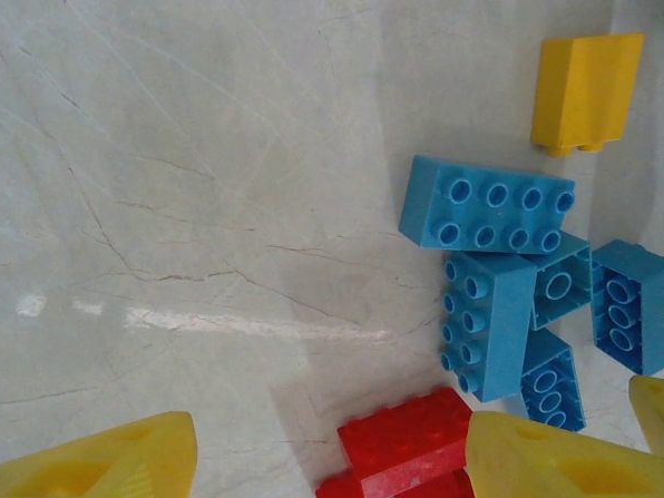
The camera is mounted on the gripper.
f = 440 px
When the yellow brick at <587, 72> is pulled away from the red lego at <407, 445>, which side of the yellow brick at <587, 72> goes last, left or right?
left

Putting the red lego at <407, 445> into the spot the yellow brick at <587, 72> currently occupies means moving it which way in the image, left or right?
right

